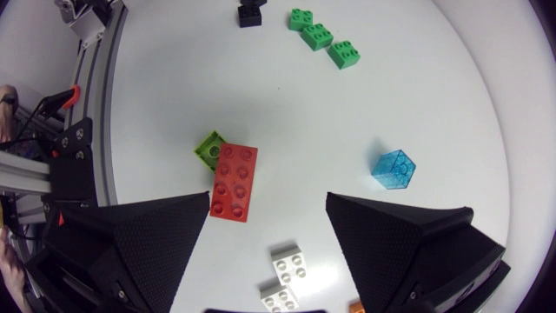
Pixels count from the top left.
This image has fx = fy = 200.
The red brick at pixel (x=232, y=181), length end to end?
Answer:
2.4 inches
will need to grip the red brick at pixel (x=232, y=181), how wide is it
Answer:
1.3 inches
Of the lime brick at pixel (x=210, y=149) and the red brick at pixel (x=232, y=181), which lies nearer to the camera?
Answer:
The red brick
